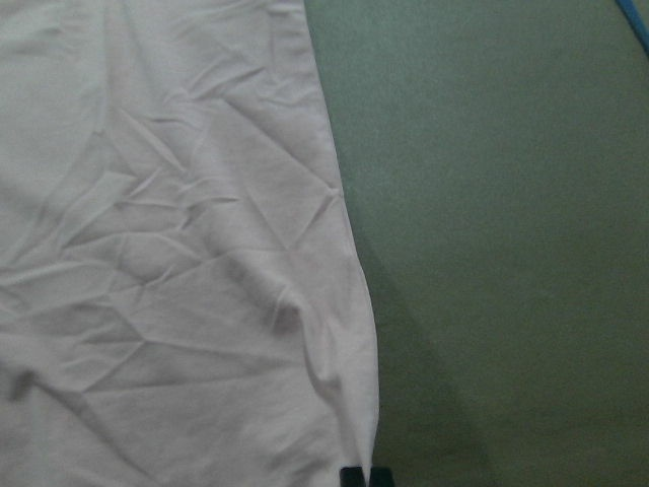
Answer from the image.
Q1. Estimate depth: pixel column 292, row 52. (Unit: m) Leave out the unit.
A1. 0.246

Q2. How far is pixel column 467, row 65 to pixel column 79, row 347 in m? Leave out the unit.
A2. 0.227

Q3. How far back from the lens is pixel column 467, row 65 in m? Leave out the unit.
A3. 0.240

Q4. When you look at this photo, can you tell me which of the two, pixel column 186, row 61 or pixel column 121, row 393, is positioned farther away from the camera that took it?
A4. pixel column 186, row 61

